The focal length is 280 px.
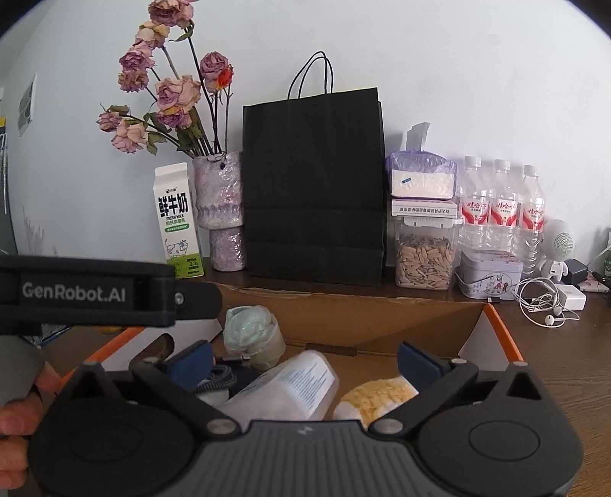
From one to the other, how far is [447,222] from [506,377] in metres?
0.36

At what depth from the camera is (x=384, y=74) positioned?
430 mm

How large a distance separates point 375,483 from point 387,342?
0.856ft

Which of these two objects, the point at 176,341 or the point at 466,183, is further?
the point at 466,183

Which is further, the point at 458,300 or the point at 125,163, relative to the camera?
the point at 125,163

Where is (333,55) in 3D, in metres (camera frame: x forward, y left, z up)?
(0.442, -0.054, 0.442)

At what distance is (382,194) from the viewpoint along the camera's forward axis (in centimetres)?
41.3

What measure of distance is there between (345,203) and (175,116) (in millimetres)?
333

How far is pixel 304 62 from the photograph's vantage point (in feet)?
1.52

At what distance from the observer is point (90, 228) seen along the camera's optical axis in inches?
34.84

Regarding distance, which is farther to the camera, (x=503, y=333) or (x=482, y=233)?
(x=482, y=233)

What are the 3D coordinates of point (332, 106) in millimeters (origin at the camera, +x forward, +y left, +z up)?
(400, -42, 274)

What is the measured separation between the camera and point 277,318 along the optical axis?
31.5cm

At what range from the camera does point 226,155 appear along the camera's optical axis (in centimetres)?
48.1

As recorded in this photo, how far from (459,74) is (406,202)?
1.043 ft

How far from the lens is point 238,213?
1.724ft

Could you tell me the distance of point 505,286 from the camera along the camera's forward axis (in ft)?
1.24
